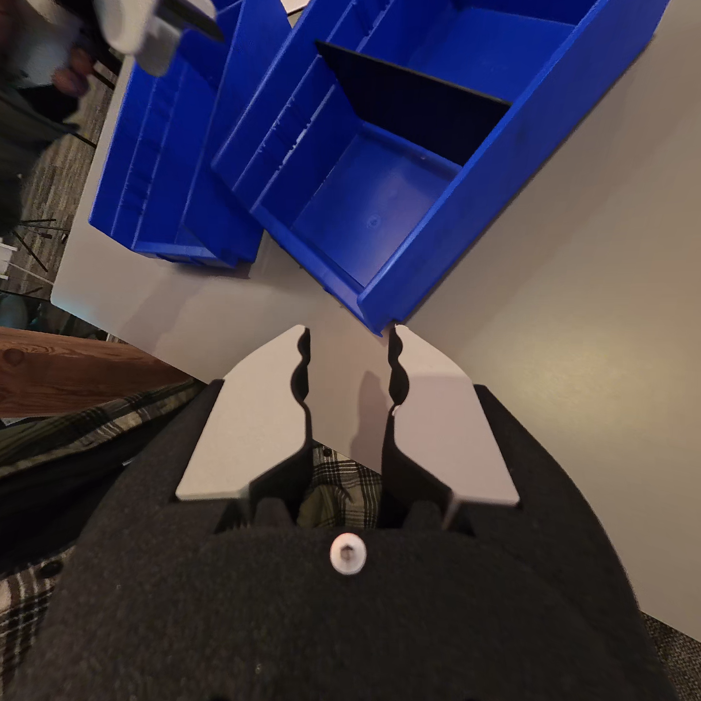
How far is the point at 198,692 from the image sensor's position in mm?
36

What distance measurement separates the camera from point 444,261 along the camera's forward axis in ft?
0.720

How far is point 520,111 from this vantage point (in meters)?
0.149

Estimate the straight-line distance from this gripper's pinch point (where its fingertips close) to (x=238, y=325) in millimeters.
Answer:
265

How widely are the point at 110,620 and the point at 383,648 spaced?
0.126ft

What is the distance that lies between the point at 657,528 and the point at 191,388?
1.571 ft

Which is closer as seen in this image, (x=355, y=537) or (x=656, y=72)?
(x=355, y=537)

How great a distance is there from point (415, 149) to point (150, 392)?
450 millimetres

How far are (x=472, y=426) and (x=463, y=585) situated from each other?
3.9 centimetres

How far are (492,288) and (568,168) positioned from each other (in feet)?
0.337

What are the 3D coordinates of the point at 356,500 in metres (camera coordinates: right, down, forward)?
(0.008, 0.210, 0.413)

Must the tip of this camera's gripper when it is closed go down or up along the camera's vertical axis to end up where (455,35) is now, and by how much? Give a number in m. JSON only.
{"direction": "up", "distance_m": 0.291}

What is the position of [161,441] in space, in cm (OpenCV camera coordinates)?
(-4.6, 2.2, 7.2)

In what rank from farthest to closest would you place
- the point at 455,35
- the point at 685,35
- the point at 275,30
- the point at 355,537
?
the point at 275,30
the point at 455,35
the point at 685,35
the point at 355,537

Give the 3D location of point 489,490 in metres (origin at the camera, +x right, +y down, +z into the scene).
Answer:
(0.030, 0.030, 0.063)

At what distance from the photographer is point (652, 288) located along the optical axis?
0.621 feet

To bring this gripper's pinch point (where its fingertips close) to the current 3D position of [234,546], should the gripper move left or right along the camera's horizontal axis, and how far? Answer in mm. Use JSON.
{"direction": "left", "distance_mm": 20}

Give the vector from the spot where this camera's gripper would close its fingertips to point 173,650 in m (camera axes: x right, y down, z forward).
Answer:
(-0.024, 0.049, -0.104)

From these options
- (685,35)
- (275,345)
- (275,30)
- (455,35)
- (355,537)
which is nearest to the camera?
(355,537)

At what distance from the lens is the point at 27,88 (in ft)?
0.714

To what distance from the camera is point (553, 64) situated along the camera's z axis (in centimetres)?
14.2

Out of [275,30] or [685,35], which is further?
[275,30]

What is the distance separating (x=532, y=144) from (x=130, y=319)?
578 millimetres

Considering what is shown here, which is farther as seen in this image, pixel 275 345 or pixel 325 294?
pixel 325 294

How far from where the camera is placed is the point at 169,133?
0.423m

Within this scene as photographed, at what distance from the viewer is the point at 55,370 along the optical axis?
28.31 inches

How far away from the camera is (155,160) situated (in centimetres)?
42.0
